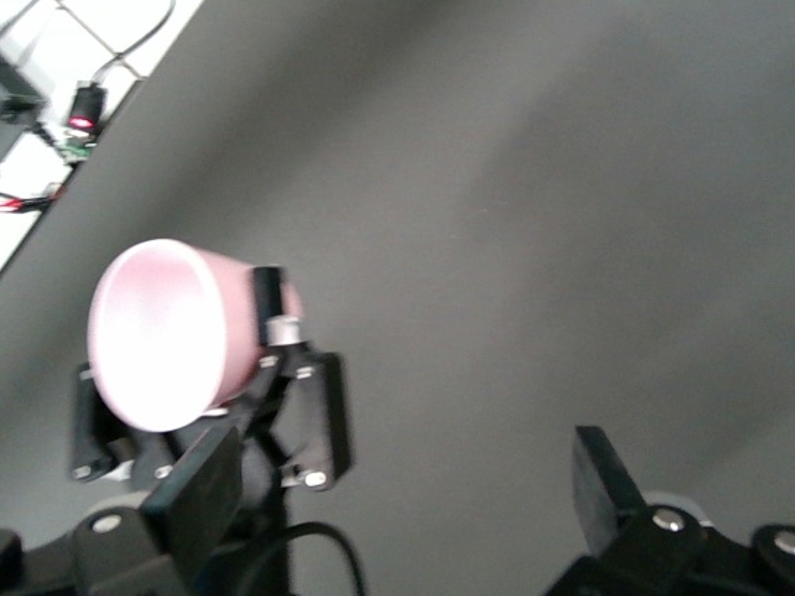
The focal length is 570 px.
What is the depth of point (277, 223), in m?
0.64
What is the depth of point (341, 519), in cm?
70.6
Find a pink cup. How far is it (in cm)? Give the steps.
Pixel: (166, 333)
Edges: (163, 238), (180, 426)
Size in pixels = sqrt((180 - 163)**2 + (426 - 238)**2) = 189 px
Real size ~ 8.9 cm
Depth = focal length * real size / size in pixels = 570 * 8.9 / 189 = 26.8 cm
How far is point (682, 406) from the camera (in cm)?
61.9
